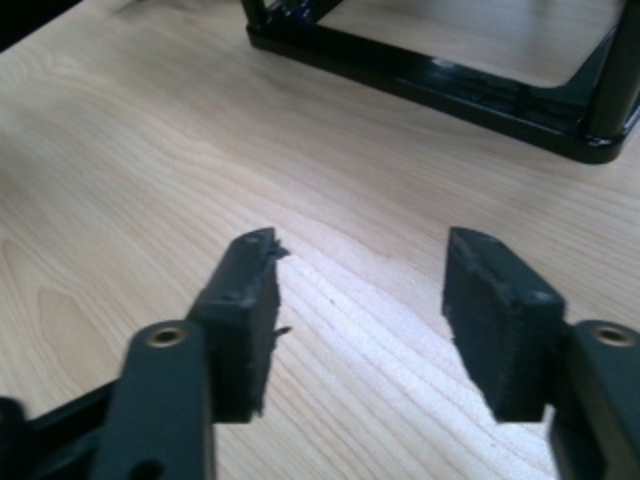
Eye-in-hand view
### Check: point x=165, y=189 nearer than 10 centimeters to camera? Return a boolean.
False

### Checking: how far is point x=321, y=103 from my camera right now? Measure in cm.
28.0 centimeters.

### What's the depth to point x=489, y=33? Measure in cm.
28.1 centimeters.

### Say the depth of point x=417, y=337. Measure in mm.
181 millimeters.

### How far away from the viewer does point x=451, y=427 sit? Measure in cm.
15.9 centimeters.

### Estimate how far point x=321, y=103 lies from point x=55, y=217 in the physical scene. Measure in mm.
185 millimeters.

